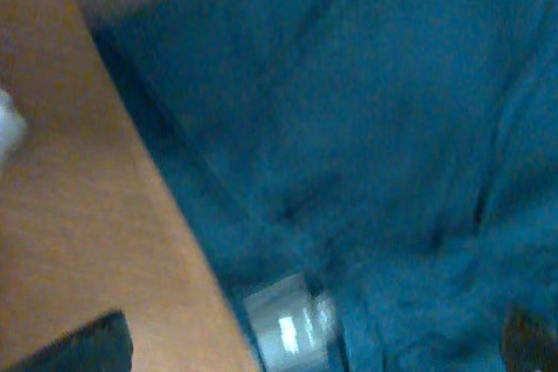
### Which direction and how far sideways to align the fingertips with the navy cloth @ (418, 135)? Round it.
Right by 6 cm

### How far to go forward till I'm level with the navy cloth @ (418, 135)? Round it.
15 cm

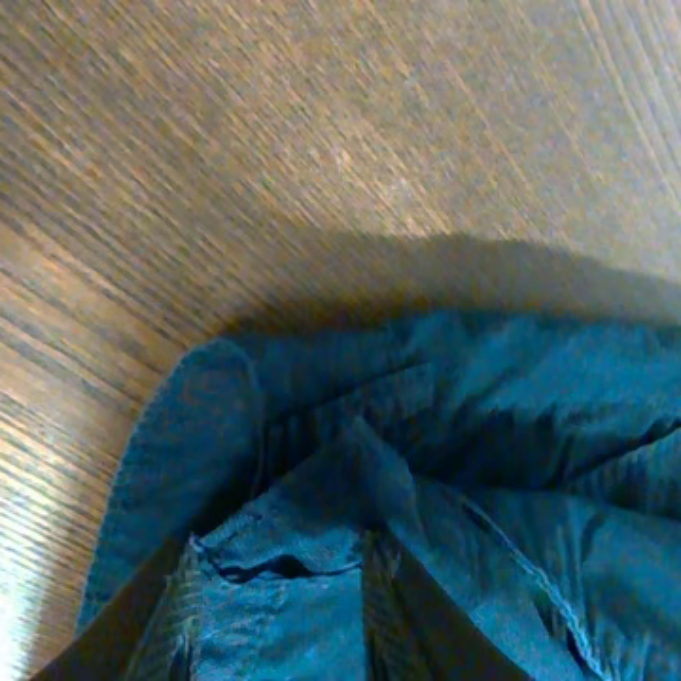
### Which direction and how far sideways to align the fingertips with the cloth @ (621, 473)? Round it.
Right by 12 cm

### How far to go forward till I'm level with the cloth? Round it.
11 cm

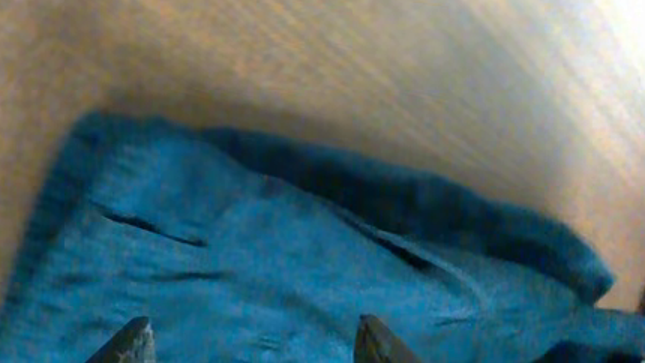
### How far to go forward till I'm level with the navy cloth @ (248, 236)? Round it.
11 cm

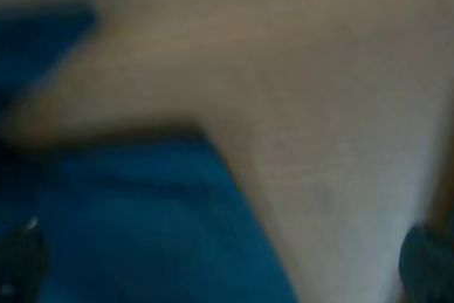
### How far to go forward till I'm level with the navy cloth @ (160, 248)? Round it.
15 cm

